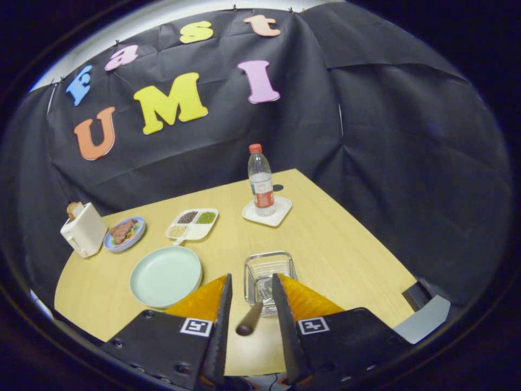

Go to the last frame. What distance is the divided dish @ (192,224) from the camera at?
20.4 inches.
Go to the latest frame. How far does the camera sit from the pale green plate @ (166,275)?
13.4 inches.
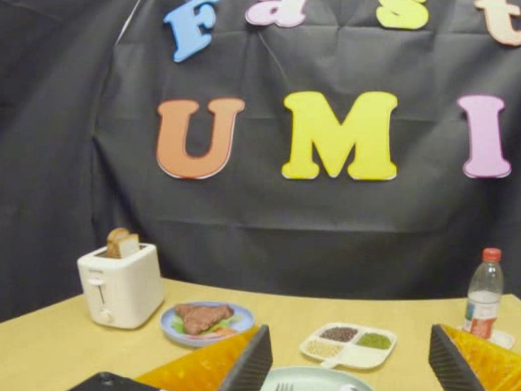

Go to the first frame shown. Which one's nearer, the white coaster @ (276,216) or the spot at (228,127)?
The white coaster @ (276,216).
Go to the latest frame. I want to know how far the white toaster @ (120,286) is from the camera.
22.0 inches.
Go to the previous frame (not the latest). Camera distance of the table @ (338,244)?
14.5 inches.
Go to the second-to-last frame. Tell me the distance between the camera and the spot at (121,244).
16.7 inches.
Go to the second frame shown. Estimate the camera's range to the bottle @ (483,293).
16.2 inches.
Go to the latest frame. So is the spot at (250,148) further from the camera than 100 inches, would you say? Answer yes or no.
No.
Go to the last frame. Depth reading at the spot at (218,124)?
41.2 inches.
